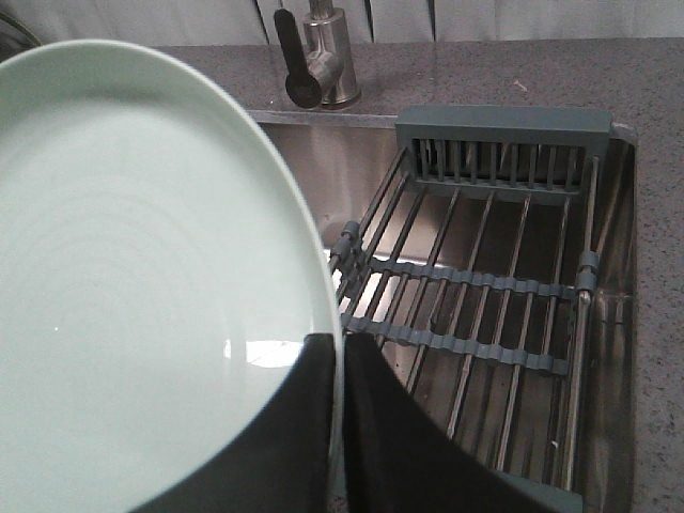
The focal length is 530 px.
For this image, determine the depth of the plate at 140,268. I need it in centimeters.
15.5 centimeters
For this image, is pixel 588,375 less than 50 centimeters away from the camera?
yes
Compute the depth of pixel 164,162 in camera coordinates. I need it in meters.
0.157 meters
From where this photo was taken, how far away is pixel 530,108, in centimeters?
44.7 centimeters
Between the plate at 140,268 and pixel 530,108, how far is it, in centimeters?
38.3 centimeters
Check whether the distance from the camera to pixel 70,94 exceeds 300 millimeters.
no
